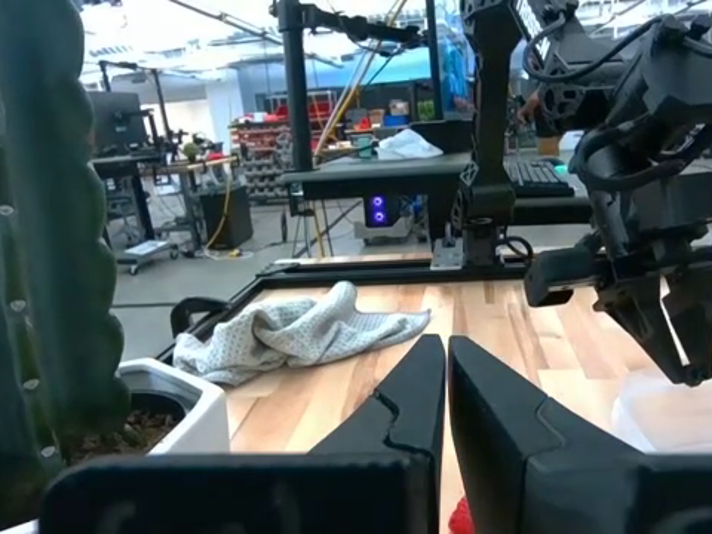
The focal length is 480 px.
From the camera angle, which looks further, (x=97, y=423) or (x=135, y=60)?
(x=135, y=60)

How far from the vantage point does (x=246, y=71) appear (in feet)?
15.096

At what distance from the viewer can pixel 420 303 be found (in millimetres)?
683

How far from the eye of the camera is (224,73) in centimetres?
460.7

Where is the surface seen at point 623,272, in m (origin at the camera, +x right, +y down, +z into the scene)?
(0.192, 0.004, 0.327)

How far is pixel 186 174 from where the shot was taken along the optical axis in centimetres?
429.8

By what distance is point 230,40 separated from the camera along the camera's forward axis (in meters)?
4.394

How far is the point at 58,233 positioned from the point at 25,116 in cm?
4.2

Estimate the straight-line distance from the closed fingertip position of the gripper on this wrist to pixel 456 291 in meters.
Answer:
0.616

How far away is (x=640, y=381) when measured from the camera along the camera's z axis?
0.423 metres

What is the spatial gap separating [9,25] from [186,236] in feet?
14.619

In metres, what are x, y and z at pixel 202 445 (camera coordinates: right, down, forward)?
(-0.065, 0.076, 0.210)

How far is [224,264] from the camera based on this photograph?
12.779 ft

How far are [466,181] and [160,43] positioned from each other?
4.527 metres

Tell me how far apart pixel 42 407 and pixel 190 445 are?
54mm

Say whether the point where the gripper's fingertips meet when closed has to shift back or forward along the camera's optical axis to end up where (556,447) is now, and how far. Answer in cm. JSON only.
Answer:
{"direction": "back", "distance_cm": 5.1}

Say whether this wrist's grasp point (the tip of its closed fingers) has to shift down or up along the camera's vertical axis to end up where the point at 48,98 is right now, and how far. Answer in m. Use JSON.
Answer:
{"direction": "up", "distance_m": 0.080}

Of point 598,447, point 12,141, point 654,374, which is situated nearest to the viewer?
point 598,447

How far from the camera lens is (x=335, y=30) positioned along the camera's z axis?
1213 millimetres

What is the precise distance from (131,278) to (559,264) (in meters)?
3.973

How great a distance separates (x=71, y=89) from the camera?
0.188 m

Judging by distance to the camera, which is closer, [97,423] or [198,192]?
[97,423]

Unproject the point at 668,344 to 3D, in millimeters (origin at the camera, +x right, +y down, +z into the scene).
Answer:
(223, 56, 321)

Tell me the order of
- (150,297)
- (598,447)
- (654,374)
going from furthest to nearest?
1. (150,297)
2. (654,374)
3. (598,447)

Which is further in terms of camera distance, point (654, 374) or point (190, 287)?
point (190, 287)

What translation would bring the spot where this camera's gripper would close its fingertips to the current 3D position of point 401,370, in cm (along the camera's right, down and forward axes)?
(-1.3, -0.2, -2.4)

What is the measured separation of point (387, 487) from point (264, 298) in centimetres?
76.0
